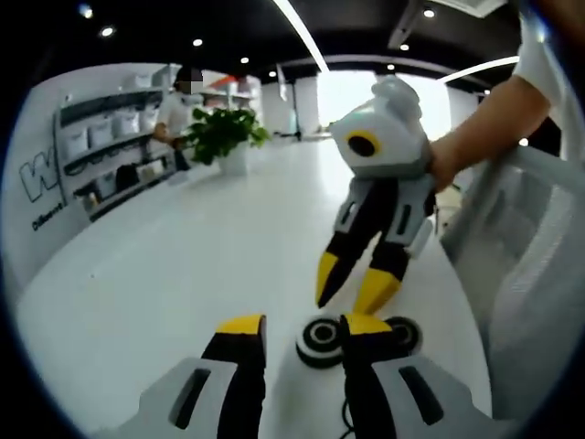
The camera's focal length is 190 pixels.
What's the distance to pixel x=247, y=166 from the camera position? (Unit: centimetres) Leave out the unit.
75.6
I'm checking: pixel x=338, y=164 further than 30 centimeters from the camera? Yes or no?
yes
Find the real distance, not the image one, between pixel x=247, y=166 and pixel x=338, y=164. (Unit: centimetres) Leave out the unit.
37.4
closer one? pixel x=319, y=69 / pixel x=428, y=277
pixel x=428, y=277
